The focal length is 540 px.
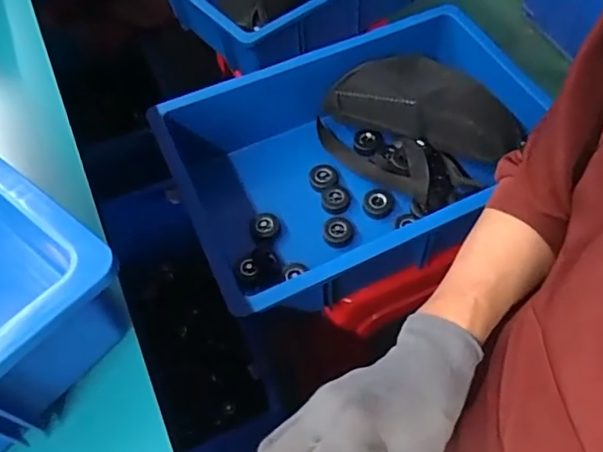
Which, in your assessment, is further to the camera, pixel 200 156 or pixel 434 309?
pixel 200 156

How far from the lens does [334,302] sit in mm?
634

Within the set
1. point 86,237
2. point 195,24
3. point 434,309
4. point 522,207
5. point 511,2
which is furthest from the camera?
point 511,2

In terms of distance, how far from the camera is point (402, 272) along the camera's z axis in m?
0.643

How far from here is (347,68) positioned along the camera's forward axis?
728 mm

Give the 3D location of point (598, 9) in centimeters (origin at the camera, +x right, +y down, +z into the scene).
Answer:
(77.3, -56.4, 135.7)

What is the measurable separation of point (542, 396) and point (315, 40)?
0.705m

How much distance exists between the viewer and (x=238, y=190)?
2.629 ft

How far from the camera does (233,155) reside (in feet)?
2.489

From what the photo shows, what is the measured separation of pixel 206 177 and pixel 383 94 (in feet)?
0.882

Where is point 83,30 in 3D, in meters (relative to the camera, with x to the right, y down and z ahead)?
(-0.427, -0.385, 1.099)

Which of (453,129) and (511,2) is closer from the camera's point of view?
(453,129)

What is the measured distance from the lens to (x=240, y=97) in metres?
0.690

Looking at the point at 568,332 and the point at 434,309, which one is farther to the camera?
the point at 434,309

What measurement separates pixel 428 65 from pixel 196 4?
350 millimetres

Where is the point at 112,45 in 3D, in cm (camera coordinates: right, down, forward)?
(-39.1, -37.7, 115.9)

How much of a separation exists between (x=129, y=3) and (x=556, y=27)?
42.74 inches

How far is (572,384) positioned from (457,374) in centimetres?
8.0

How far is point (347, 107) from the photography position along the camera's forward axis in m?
0.709

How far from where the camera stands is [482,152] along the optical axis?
666mm

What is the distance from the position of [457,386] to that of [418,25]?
1.766 ft

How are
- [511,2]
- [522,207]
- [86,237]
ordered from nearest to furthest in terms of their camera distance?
[86,237] < [522,207] < [511,2]

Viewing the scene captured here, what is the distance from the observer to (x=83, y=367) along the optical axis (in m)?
0.345
